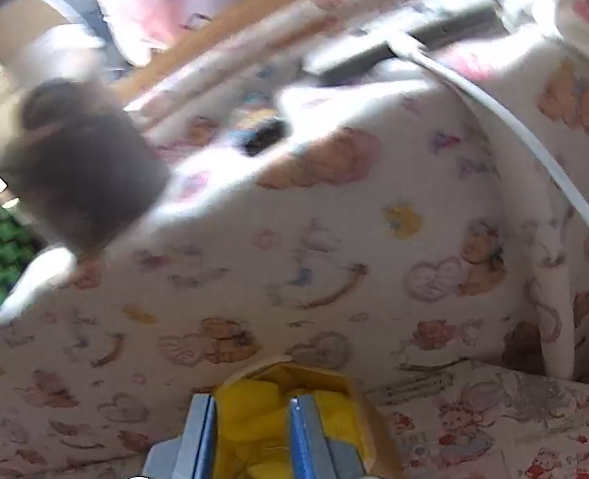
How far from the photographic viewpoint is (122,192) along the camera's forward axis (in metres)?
0.197

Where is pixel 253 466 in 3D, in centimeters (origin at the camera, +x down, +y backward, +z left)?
(11.6, -19.9, 2.0)

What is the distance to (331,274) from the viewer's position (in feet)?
0.587

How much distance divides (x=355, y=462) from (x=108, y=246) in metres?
0.155

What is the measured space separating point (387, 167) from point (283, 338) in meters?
0.100

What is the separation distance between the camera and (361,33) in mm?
199

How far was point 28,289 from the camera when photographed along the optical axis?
0.217 metres

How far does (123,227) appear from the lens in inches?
7.76

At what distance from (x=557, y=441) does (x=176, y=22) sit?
1.257 ft

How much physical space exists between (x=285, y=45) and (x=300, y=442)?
0.220 m

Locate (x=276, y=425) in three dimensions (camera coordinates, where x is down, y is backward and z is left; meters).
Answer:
(0.095, -0.206, 0.008)

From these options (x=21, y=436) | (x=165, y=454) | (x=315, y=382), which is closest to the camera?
(x=165, y=454)

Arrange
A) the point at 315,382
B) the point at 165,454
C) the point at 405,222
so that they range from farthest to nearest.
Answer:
the point at 315,382, the point at 405,222, the point at 165,454

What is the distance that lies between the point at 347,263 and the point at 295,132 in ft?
0.188

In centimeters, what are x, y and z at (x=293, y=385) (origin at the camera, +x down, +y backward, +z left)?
(7.6, -21.7, 0.0)

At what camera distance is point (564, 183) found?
0.328 ft

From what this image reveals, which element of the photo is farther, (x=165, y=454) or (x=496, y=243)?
(x=496, y=243)

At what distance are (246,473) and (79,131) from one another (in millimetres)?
191

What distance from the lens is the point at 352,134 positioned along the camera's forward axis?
0.505 feet

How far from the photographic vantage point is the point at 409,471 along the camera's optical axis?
178 mm

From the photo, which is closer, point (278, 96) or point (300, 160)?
point (300, 160)

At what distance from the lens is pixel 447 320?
0.201m

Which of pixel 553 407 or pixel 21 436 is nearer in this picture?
pixel 553 407
